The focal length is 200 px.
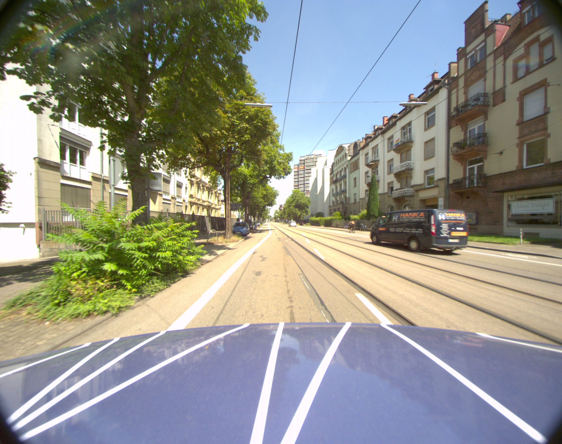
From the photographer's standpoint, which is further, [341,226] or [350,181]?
[350,181]

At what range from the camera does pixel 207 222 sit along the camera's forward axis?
2340 centimetres

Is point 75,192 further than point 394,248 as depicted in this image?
Yes

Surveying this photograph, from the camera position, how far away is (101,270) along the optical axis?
4.35 m

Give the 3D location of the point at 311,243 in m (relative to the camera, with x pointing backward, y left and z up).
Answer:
(-11.29, -1.71, -1.12)

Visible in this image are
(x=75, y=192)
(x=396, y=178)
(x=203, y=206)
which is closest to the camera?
(x=75, y=192)

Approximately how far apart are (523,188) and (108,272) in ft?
79.1

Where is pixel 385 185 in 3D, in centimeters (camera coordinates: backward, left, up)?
(-3207, -1674, 637)

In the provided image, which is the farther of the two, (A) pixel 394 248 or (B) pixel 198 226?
(B) pixel 198 226

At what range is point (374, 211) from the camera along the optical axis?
25.6 m

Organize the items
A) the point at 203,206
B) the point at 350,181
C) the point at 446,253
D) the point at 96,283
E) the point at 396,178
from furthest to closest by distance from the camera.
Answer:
the point at 350,181 > the point at 203,206 > the point at 396,178 > the point at 446,253 > the point at 96,283

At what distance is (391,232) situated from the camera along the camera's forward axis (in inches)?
405

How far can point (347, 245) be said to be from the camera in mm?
10656

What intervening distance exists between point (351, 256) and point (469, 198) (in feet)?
62.1

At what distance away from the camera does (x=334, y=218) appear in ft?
131

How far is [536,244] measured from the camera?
10.4m

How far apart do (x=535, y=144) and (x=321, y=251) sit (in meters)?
20.9

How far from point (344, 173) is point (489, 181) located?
32.6m

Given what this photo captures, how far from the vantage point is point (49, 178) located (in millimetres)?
11717

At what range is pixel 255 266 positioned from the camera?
7234 millimetres

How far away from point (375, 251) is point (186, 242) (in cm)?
762

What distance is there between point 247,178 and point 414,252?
18.4 m

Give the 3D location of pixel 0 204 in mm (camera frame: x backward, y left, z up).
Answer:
(-4738, 6750, 482)
